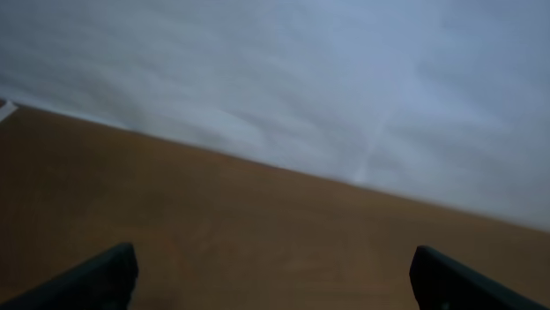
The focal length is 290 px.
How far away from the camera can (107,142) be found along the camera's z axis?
602 mm

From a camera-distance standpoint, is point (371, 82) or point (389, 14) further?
point (371, 82)

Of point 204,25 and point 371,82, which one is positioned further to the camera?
point 371,82

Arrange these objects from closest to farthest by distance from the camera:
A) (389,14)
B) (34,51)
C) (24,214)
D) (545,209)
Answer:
(24,214) < (389,14) < (34,51) < (545,209)

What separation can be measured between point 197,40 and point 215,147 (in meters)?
0.245

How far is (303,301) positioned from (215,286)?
0.434 ft

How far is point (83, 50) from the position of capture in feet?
1.826

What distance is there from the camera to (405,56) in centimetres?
55.2

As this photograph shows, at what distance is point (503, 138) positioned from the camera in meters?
0.637

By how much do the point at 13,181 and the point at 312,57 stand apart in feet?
1.847

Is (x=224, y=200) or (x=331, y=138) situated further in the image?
(x=331, y=138)

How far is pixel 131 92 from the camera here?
0.605m

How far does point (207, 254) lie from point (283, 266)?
0.123 metres

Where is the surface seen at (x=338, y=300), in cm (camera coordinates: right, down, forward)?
(9.8, 22.4, 43.7)

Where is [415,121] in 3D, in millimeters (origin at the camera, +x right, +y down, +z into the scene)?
(306, -73, 625)

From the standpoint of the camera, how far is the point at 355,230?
0.580 metres

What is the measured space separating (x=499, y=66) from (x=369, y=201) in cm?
37.0

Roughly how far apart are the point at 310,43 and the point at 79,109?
524 millimetres

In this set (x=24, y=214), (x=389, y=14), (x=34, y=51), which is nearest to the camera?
(x=24, y=214)

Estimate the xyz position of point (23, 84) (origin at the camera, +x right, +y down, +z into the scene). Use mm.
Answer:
(-540, -151, 600)

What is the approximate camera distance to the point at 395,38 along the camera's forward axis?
0.535m

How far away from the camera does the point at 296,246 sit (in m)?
0.504

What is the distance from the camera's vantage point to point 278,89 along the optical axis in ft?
1.958
